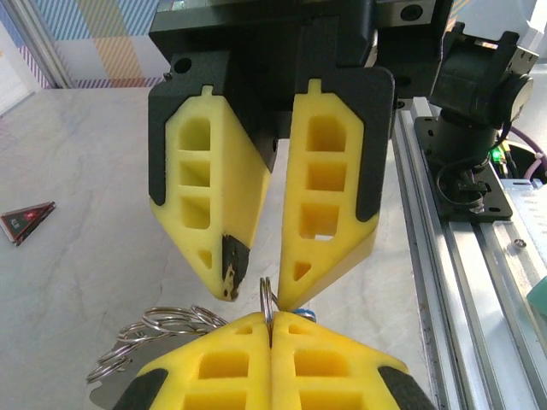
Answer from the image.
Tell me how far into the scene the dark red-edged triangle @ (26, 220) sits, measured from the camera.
The depth is 0.40 metres.
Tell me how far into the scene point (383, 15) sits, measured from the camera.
The depth is 0.10 metres.
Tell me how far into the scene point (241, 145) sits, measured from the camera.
The depth is 0.11 metres.
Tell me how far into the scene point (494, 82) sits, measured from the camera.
The depth is 0.30 metres.
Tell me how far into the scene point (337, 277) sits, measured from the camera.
The depth is 0.10 metres.
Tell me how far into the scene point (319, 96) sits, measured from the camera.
The depth is 0.09 metres.
